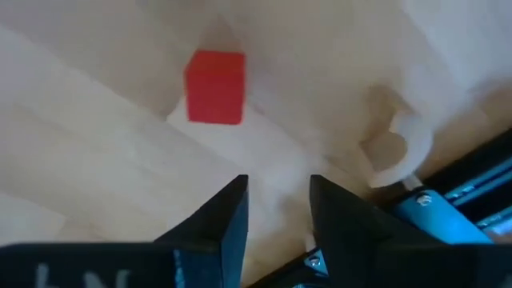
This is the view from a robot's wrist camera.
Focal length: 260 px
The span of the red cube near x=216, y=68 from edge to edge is 1.1 inches.
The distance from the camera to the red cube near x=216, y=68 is 5.1 inches.
